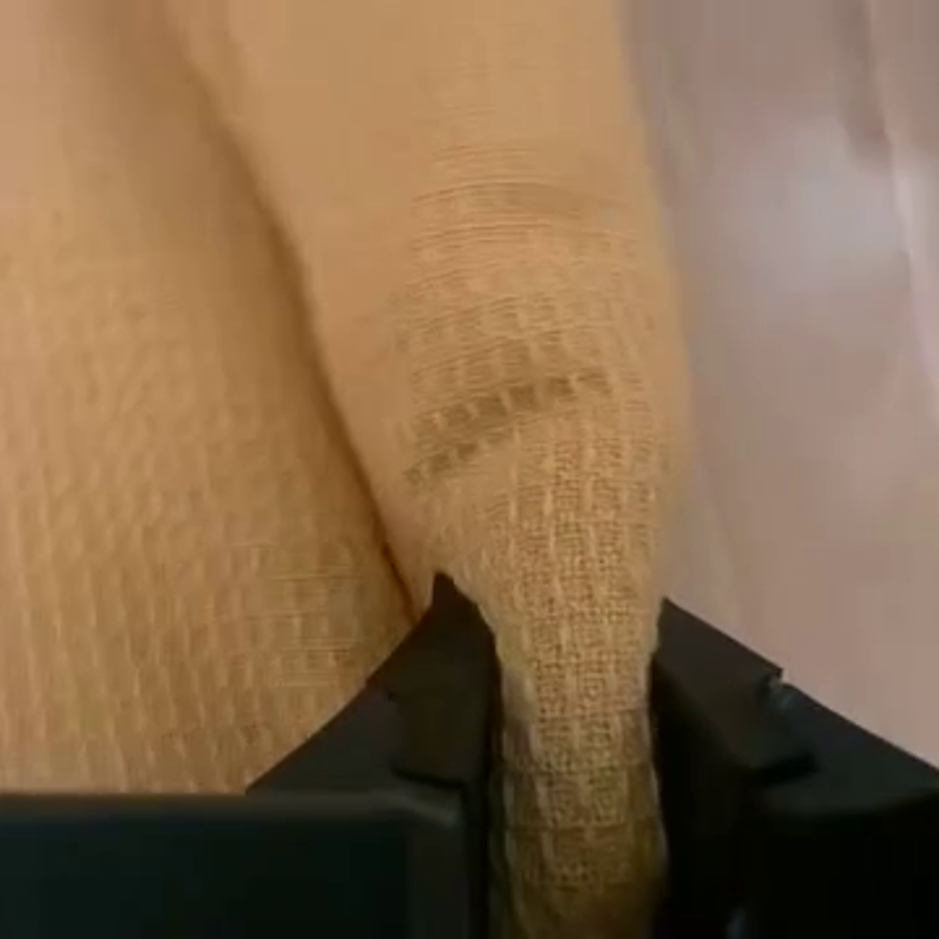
What lateral and vertical jog brings the TCP onto the line toward the waffle cloth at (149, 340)?
[A] left by 2.2 inches, down by 1.3 inches [B] right by 2.2 inches, up by 1.3 inches [C] right by 2.2 inches, down by 1.3 inches [D] left by 2.2 inches, up by 1.3 inches
D
How far should I advance the hand so its fingertips are level with the waffle cloth?
[A] 3.7 inches [B] 1.9 inches [C] 0.5 inches [D] 1.0 inches
D
